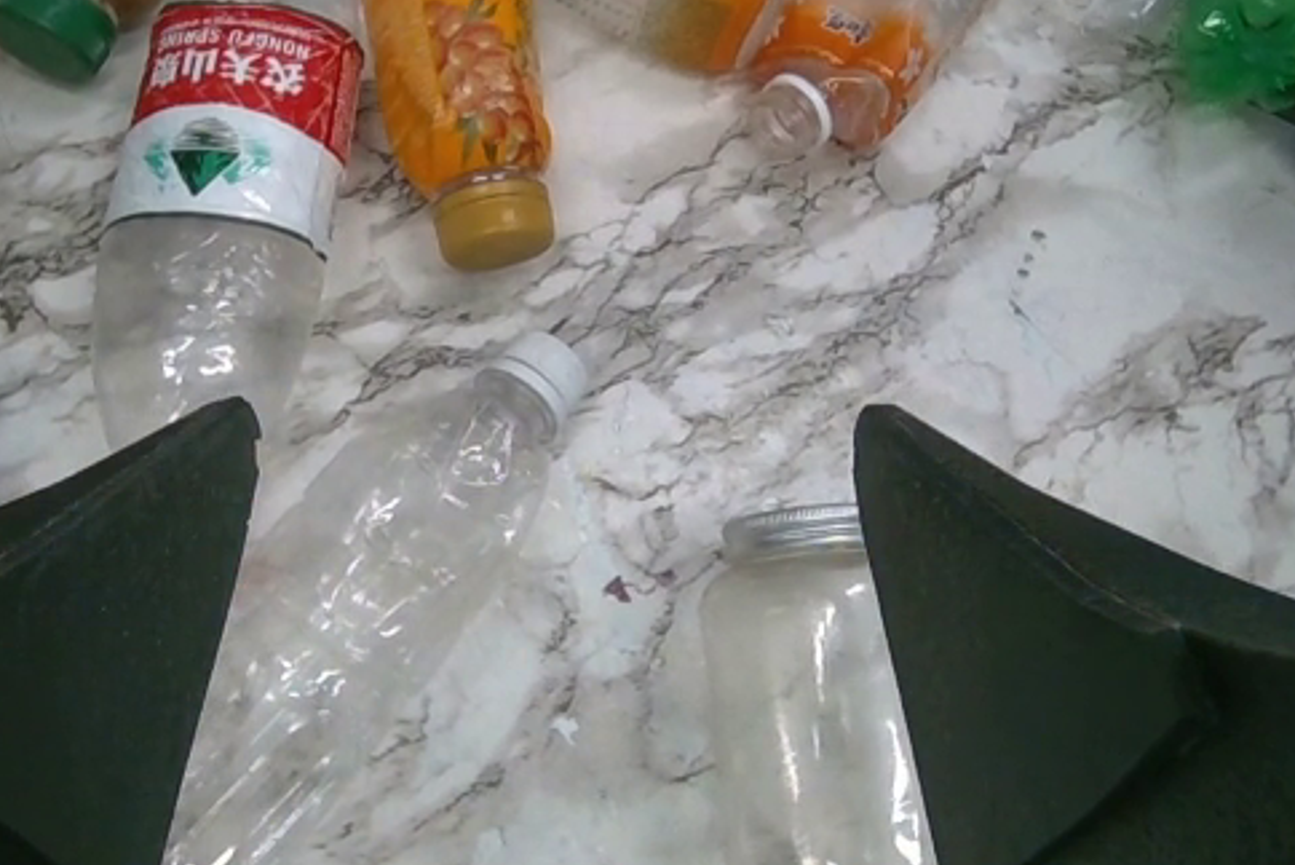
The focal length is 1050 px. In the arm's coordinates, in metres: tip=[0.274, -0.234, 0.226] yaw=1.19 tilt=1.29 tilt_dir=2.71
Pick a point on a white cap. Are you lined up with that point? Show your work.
White cap: at (544, 373)
Where the gripper would land if lowered straight down: (468, 611)
Gap right in the image ≈ 0.019 m
Gap up in the image ≈ 0.071 m
Image right, in the arm's axes = (cos(yaw), sin(yaw)) = (cos(1.19), sin(1.19)) = (0.372, 0.928)
Image up, in the arm's axes = (-sin(yaw), cos(yaw)) = (-0.928, 0.372)
Move = gap right * image right + gap up * image up = 0.019 * (0.372, 0.928) + 0.071 * (-0.928, 0.372) = (-0.059, 0.044) m
Target = tip + move = (0.274, -0.234) + (-0.059, 0.044) = (0.215, -0.190) m
Distance to move = sqrt((-0.059)^2 + 0.044^2) = 0.074 m
Lined up (within 0.02 m)? 0.074 >= 0.02, so no
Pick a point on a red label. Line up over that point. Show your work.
Red label: at (231, 151)
Where the gripper would land if lowered straight down: (468, 611)
Gap right in the image ≈ -0.083 m
Gap up in the image ≈ 0.128 m
Image right, in the arm's axes = (cos(yaw), sin(yaw)) = (cos(1.19), sin(1.19)) = (0.372, 0.928)
Image up, in the arm's axes = (-sin(yaw), cos(yaw)) = (-0.928, 0.372)
Move = gap right * image right + gap up * image up = -0.083 * (0.372, 0.928) + 0.128 * (-0.928, 0.372) = (-0.150, -0.029) m
Target = tip + move = (0.274, -0.234) + (-0.150, -0.029) = (0.124, -0.263) m
Distance to move = sqrt((-0.150)^2 + (-0.029)^2) = 0.153 m
Lined up already (within 0.02 m)? 0.153 >= 0.02, so no
